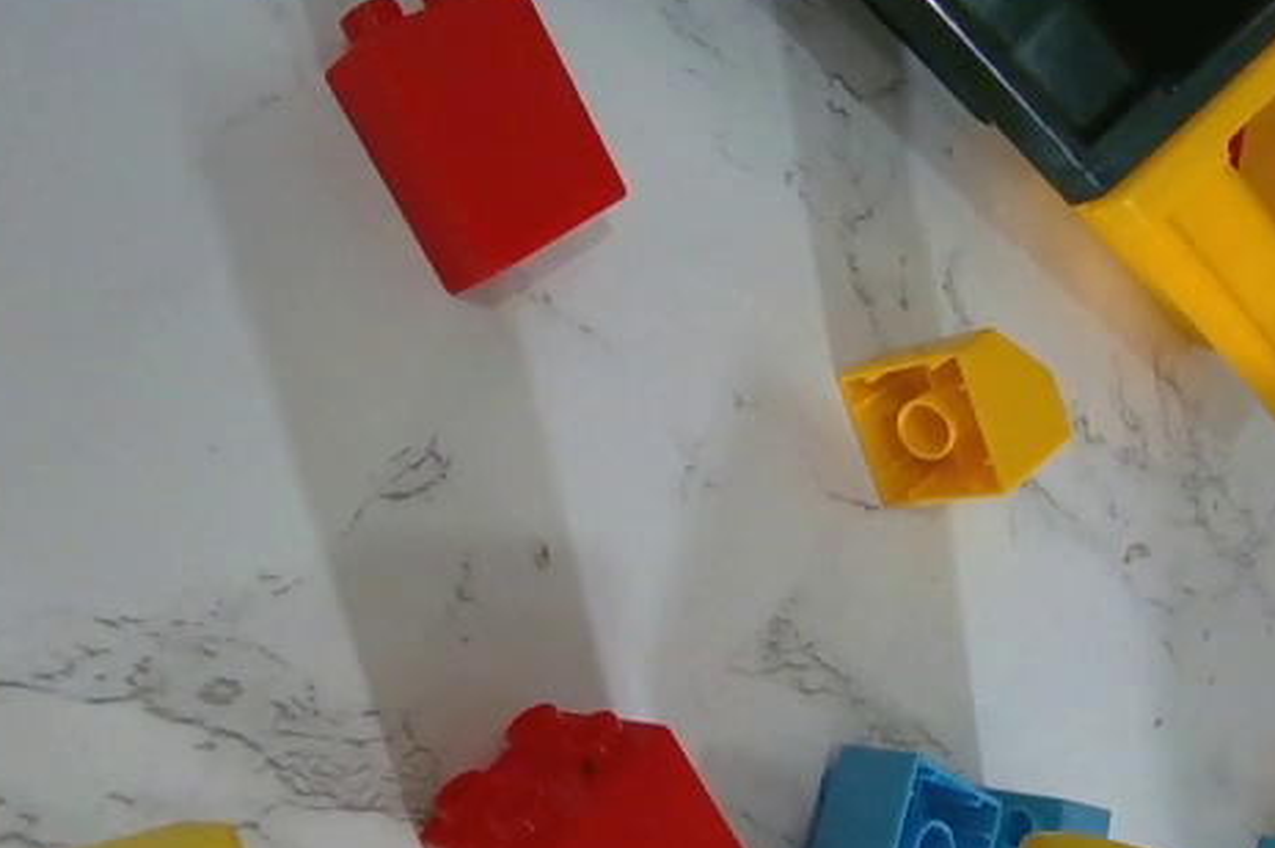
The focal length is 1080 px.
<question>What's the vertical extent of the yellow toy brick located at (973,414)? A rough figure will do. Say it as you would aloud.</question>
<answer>thirty-two millimetres</answer>
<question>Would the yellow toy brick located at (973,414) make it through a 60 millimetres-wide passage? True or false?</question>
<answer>true</answer>
